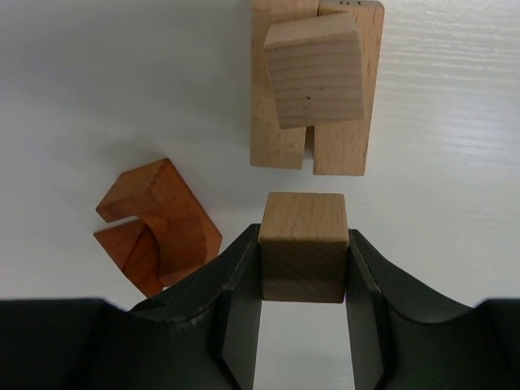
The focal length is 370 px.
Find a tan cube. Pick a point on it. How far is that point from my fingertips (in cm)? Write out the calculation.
Where the fingertips would meet: at (301, 232), depth ≈ 14.9 cm
Tan cube: at (304, 235), depth ≈ 12.0 cm
Ahead = object depth − fingertip depth = 12.0 − 14.9 = -2.9 cm
Right of the fingertips ≈ 0.2 cm
Down from the fingertips ≈ -0.3 cm
Straight-line distance = √(ahead² + right² + down²) = √((-2.9)² + 0.2² + (-0.3)²) = 2.9 cm
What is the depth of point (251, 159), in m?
0.172
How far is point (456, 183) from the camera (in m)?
0.196
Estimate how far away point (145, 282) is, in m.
0.188
